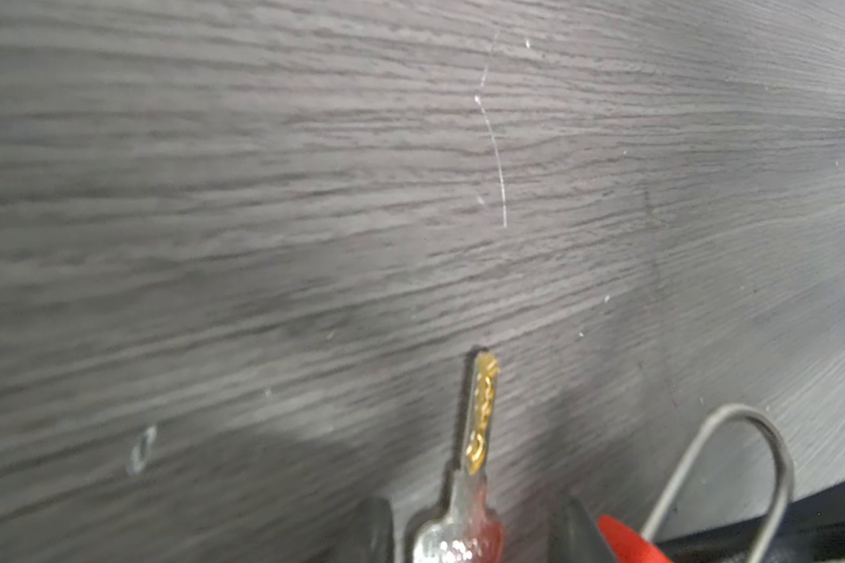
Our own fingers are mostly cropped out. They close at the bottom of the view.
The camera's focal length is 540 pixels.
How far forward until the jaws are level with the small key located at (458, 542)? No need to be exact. 1 cm
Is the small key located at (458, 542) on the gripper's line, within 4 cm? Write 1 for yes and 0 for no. 1
